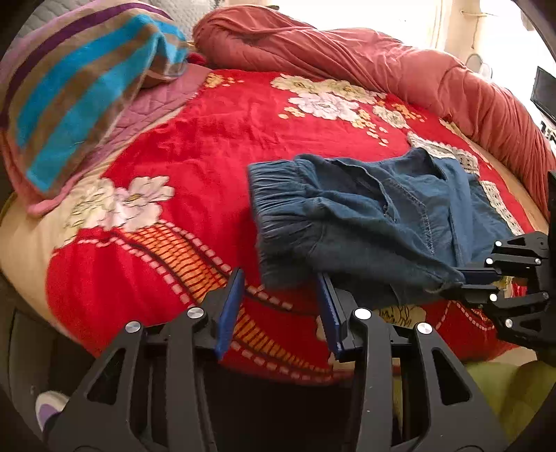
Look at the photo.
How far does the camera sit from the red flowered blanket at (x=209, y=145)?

The camera is 28.2 cm from the red flowered blanket at (x=209, y=145).

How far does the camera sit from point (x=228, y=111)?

The camera is 35.9 cm from point (x=228, y=111).

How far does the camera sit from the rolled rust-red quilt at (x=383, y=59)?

The camera is 49.7 cm from the rolled rust-red quilt at (x=383, y=59).

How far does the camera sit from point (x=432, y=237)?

The camera is 17.6 cm from point (x=432, y=237).

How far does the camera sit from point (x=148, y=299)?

The camera is 12.8 cm from point (x=148, y=299).

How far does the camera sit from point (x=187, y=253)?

The camera is 15.9 cm from point (x=187, y=253).

